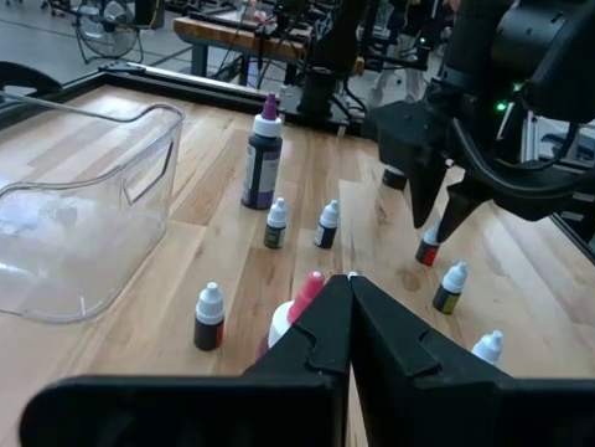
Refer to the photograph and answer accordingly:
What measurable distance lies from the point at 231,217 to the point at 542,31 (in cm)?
29.8

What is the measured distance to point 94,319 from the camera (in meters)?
0.270

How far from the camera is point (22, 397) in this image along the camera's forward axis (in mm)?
217

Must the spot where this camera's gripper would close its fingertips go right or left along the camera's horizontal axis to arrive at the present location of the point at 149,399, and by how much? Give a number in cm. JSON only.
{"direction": "left", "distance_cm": 2.8}

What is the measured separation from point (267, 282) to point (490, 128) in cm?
21.4

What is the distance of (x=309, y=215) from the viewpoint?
1.453 feet

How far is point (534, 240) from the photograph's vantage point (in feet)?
1.606

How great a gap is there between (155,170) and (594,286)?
456mm

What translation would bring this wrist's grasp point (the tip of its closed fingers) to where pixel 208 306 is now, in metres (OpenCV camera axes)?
(-0.070, 0.031, 0.141)

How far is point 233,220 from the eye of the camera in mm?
406

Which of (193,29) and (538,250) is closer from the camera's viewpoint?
(538,250)

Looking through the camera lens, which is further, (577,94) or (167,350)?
(167,350)

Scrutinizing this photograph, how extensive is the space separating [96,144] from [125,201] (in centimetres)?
27.5

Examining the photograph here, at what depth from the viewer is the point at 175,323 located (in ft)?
0.916

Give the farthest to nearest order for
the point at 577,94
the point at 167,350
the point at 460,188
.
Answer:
the point at 460,188, the point at 167,350, the point at 577,94

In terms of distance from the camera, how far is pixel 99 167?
0.455 meters

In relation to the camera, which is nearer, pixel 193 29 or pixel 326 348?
pixel 326 348

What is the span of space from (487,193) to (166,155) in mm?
252

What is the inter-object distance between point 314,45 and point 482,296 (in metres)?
0.454

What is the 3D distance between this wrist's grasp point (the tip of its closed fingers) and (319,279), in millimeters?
60

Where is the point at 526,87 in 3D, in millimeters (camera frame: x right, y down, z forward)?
(132, -79, 225)

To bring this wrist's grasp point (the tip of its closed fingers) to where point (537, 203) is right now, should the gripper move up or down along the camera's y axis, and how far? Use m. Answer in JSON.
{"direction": "up", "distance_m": 0.034}

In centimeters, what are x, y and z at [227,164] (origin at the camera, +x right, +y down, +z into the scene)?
(-8.9, -7.5, 51.9)

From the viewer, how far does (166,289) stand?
0.306 meters

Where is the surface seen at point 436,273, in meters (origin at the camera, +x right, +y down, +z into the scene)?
(0.137, 0.049, 0.386)

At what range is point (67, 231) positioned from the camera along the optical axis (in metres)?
0.278

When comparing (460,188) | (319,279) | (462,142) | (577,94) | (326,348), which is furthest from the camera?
(460,188)
